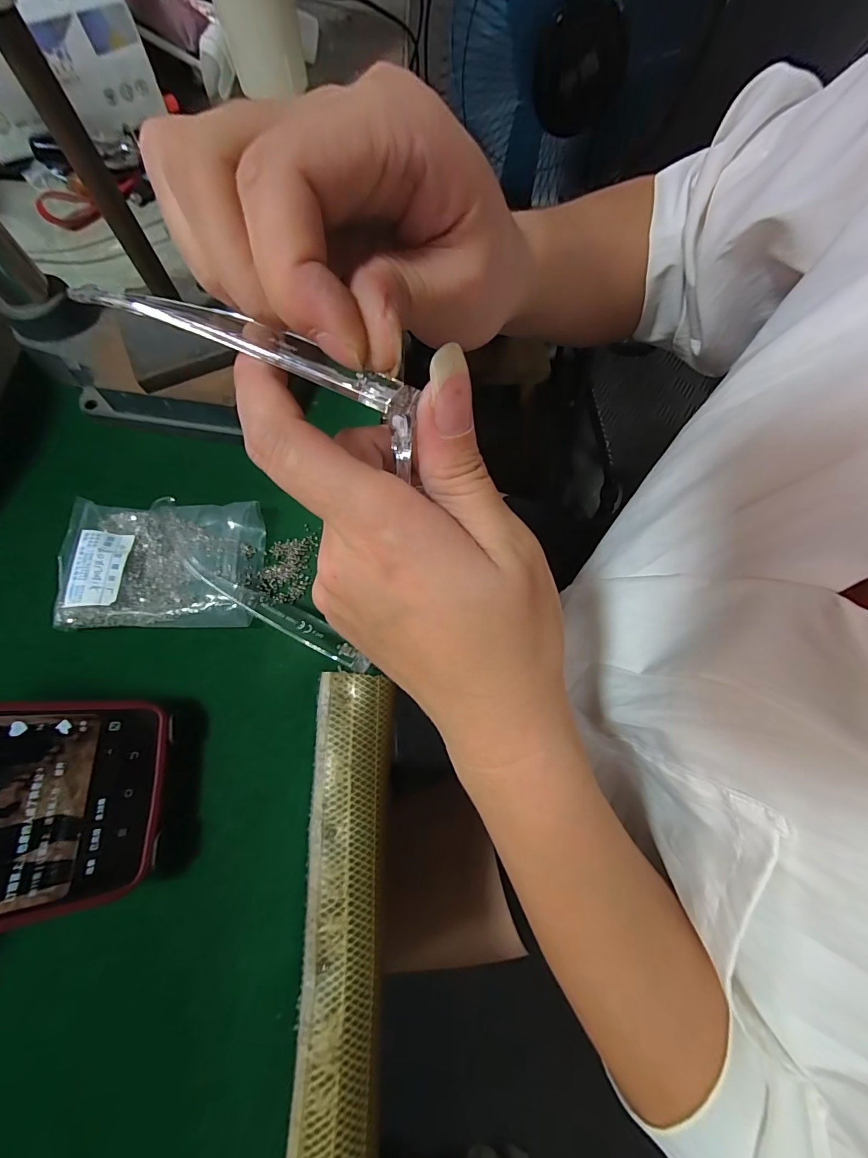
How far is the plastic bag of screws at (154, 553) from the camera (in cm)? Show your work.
Edges: (58, 564), (263, 564)
True size ≈ 12.2 cm
Size in pixels = 263 - 58 = 205 px
Focal length ≈ 410 px
Distance from the camera = focal length × true size / size in pixels = 410 × 12.2 / 205 = 24.4 cm
